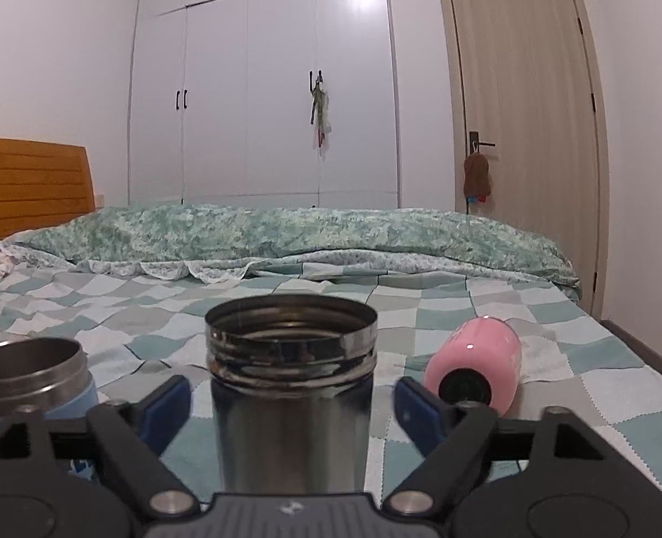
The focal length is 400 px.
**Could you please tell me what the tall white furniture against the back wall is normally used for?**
It is normally used for storing clothes and other belongings.

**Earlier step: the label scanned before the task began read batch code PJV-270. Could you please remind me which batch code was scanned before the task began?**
The batch code scanned was PJV-270.

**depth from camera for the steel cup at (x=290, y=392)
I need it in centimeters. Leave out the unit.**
12

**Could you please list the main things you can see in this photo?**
Bed, metal containers, pink object, wardrobe, door, gripper

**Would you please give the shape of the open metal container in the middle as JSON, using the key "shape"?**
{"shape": "cylinder"}

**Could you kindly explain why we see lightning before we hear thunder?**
Light travels much faster than sound, so the flash reaches us first.

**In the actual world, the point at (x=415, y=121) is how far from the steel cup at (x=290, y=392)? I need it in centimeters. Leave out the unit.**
216

